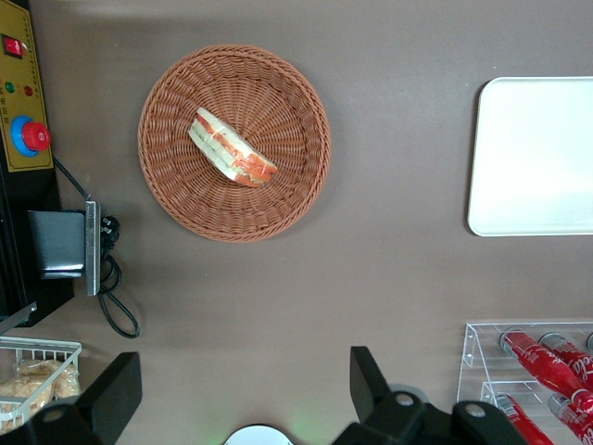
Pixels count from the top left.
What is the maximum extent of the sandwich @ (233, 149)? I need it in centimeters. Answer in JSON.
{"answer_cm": 14.6}
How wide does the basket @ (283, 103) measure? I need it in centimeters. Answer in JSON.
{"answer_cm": 29.4}
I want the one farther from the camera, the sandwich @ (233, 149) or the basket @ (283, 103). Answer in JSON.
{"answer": "basket"}
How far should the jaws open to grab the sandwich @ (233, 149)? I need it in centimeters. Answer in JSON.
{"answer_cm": 5.4}
